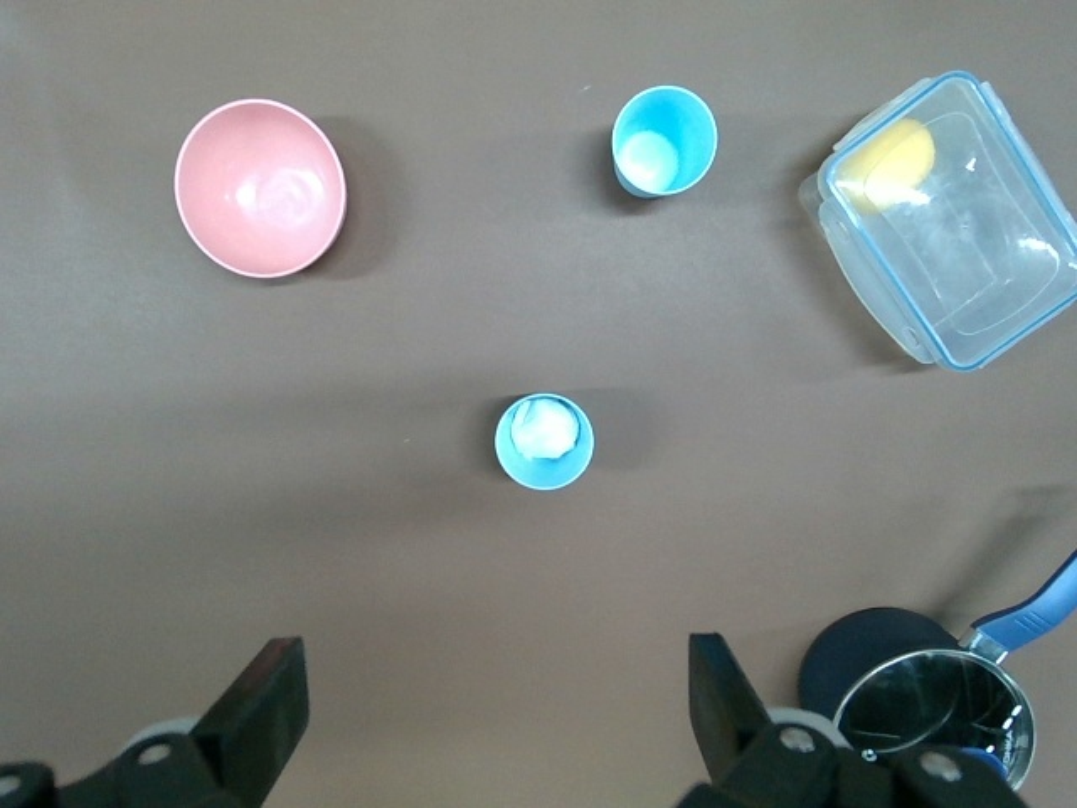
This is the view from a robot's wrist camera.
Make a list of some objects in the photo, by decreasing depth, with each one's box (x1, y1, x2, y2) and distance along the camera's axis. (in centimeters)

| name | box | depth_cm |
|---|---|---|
| saucepan with blue handle | [799, 552, 1077, 789] | 58.8 |
| blue cup | [495, 392, 594, 492] | 54.7 |
| pink bowl | [175, 99, 347, 278] | 54.0 |
| blue cup | [613, 86, 719, 199] | 53.9 |
| clear plastic container | [801, 72, 1077, 370] | 49.9 |
| yellow object | [836, 118, 936, 214] | 48.9 |

